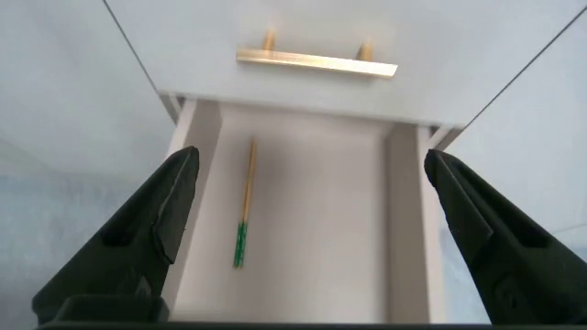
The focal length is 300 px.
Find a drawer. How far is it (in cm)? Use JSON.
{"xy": [461, 44], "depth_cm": 27.3}
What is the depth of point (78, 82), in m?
0.373
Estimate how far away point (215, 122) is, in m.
0.521
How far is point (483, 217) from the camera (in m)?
0.089
